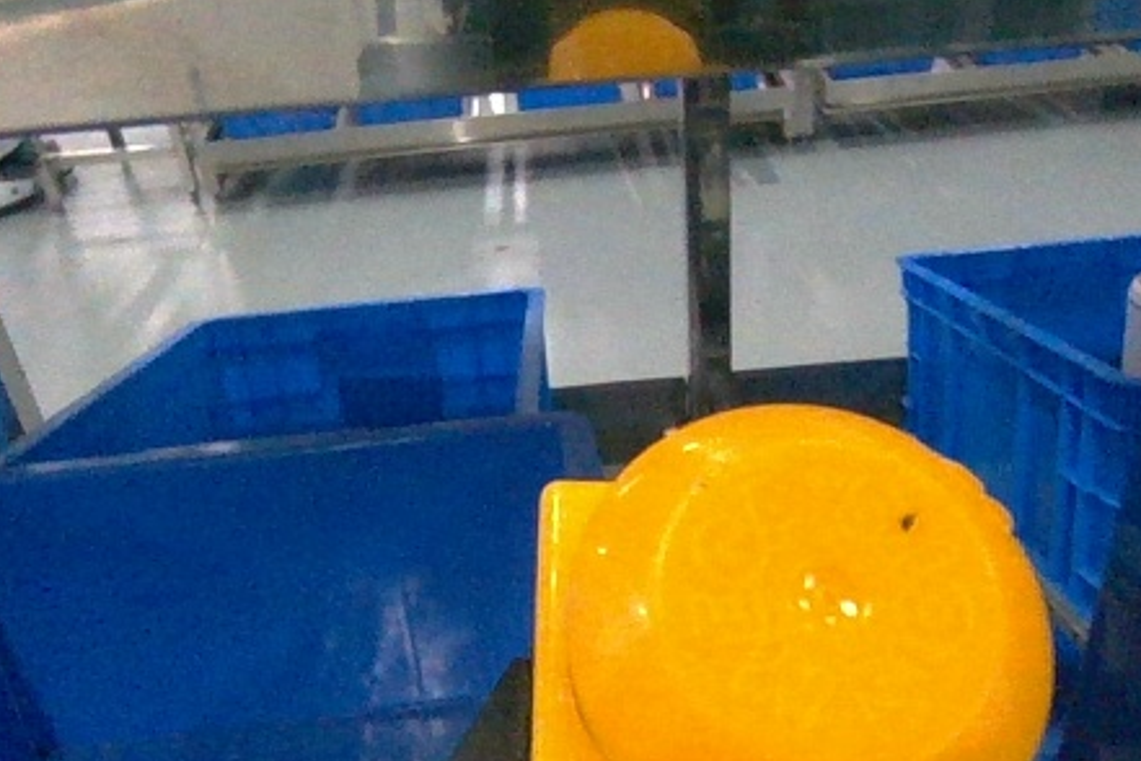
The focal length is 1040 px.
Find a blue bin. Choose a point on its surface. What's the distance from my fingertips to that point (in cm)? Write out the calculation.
Where the fingertips would meet: pixel (698, 700), depth ≈ 10.0 cm
Blue bin: pixel (399, 363), depth ≈ 99.7 cm
Ahead = object depth − fingertip depth = 99.7 − 10.0 = 89.7 cm
Right of the fingertips ≈ -20.9 cm
Down from the fingertips ≈ -12.0 cm
Straight-line distance = √(ahead² + right² + down²) = √(89.7² + (-20.9)² + (-12.0)²) = 92.9 cm
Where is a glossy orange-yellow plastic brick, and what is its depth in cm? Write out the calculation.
Location: (798, 656)
Opposite edges: (536, 732), (1035, 742)
Size in the image = √((1035 − 536)² + (742 − 732)²) = 499 px
Real size ≈ 3.2 cm
Depth = focal length × real size / size in the image = 1040 × 3.2 / 499 = 6.7 cm
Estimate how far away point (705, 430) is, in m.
0.070
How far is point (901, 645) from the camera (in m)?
0.058
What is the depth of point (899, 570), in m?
0.064
